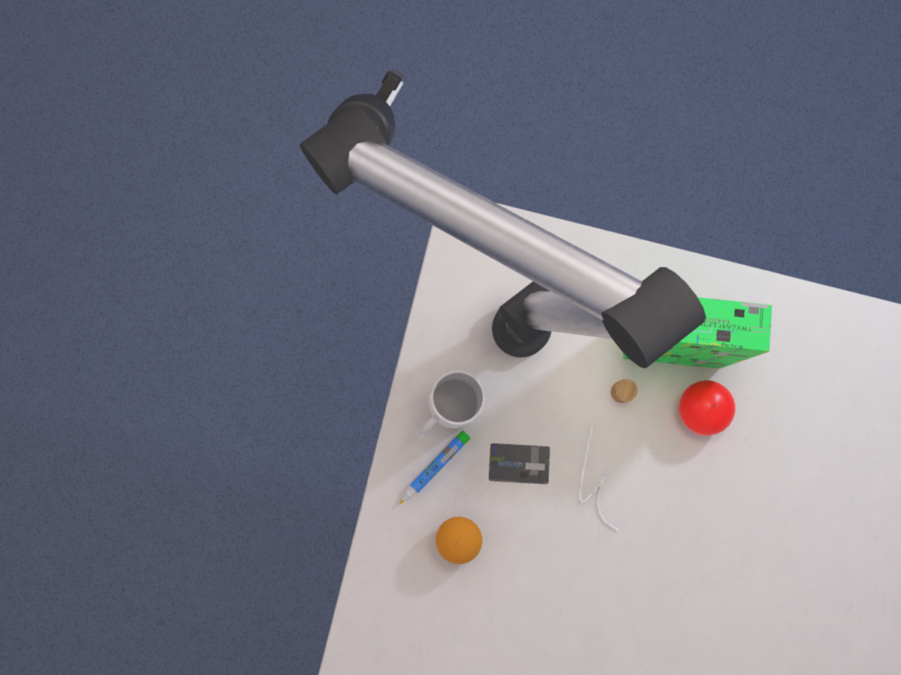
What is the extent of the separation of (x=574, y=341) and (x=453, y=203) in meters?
0.581

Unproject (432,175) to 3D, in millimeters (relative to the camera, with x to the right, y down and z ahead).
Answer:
(-17, -157, 1045)

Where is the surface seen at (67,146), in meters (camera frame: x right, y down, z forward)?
(-0.883, -0.441, 2.482)

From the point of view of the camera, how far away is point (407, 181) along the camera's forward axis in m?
1.045

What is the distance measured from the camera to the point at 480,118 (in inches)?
99.88

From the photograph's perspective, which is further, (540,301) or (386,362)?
(386,362)

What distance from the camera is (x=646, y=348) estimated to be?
944 millimetres

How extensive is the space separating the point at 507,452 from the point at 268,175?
3.969 feet

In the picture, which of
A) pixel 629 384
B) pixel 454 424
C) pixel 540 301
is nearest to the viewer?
pixel 540 301

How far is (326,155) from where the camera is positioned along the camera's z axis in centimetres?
106.6

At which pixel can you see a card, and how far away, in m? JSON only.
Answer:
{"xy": [519, 463], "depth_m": 1.536}

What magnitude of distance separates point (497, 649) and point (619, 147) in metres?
1.409

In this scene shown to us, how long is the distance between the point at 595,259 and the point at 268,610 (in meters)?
1.628

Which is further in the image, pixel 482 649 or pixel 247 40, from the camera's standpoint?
pixel 247 40

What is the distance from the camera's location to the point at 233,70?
99.38 inches

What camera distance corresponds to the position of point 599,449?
5.067 ft

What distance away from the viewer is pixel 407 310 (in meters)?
2.469

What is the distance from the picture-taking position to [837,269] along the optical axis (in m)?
2.529
